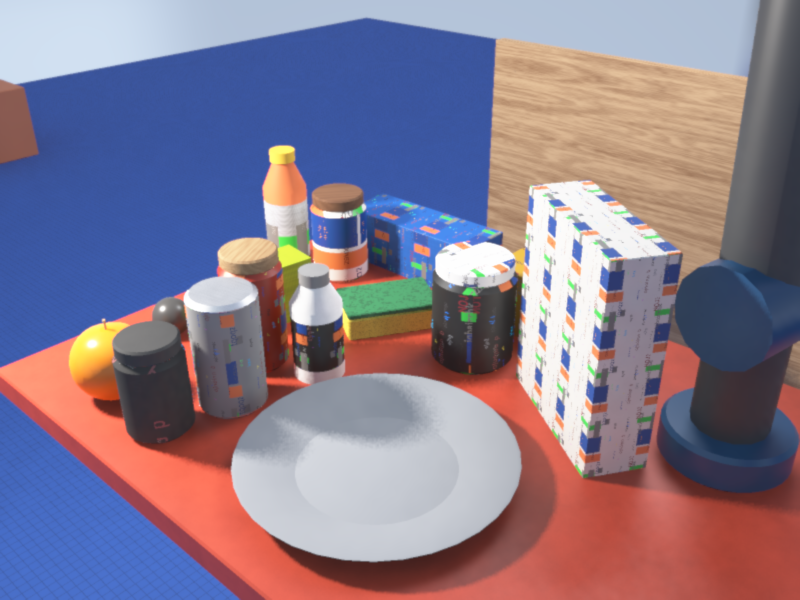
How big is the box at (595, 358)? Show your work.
Actual span ≈ 24.1 cm
Opposite edges: (587, 476), (608, 195)
Span in the image = √((608 − 587)² + (476 − 195)²) = 282 px
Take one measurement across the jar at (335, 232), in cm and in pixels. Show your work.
Actual span ≈ 6.5 cm
Opposite edges: (312, 233), (366, 232)
Span in the image = √((366 − 312)² + (233 − 232)²) = 54 px
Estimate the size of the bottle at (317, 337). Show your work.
Actual span ≈ 11.9 cm
Opposite edges: (312, 263), (321, 381)
Span in the image = √((321 − 312)² + (381 − 263)²) = 118 px
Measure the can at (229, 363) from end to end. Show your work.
Actual span ≈ 13.2 cm
Opposite edges: (218, 277), (236, 417)
Span in the image = √((236 − 218)² + (417 − 277)²) = 141 px
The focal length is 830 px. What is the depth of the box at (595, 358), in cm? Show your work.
Distance = focal length × actual span / span in the image = 830 × 24.1 / 282 = 70.9 cm
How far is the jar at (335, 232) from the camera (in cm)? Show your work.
Distance = focal length × actual span / span in the image = 830 × 6.5 / 54 = 99.9 cm
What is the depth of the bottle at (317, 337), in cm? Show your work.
Distance = focal length × actual span / span in the image = 830 × 11.9 / 118 = 83.7 cm
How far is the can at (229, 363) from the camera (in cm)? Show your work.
Distance = focal length × actual span / span in the image = 830 × 13.2 / 141 = 77.7 cm
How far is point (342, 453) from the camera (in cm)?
73.0
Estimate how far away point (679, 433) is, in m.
0.703
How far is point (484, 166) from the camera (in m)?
3.630
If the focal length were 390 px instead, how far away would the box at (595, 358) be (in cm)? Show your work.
Distance = focal length × actual span / span in the image = 390 × 24.1 / 282 = 33.3 cm
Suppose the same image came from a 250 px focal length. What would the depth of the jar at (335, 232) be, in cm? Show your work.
Distance = focal length × actual span / span in the image = 250 × 6.5 / 54 = 30.1 cm
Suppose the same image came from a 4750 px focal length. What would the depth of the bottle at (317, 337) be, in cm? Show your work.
Distance = focal length × actual span / span in the image = 4750 × 11.9 / 118 = 479.0 cm
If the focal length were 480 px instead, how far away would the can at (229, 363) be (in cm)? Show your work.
Distance = focal length × actual span / span in the image = 480 × 13.2 / 141 = 44.9 cm
